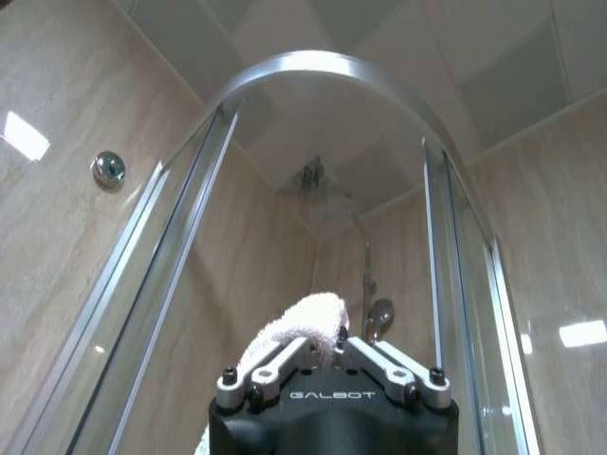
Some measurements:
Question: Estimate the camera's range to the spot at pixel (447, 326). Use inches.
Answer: Approx. 24.3 in.

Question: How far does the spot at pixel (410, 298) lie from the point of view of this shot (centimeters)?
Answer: Approx. 116.6 cm.

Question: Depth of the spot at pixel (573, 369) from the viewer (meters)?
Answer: Approx. 0.755 m.

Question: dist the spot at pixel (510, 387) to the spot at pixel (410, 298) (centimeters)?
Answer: Approx. 41.3 cm.

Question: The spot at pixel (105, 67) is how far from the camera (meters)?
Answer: Approx. 1.069 m.

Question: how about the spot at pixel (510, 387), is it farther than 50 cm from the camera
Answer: Yes.

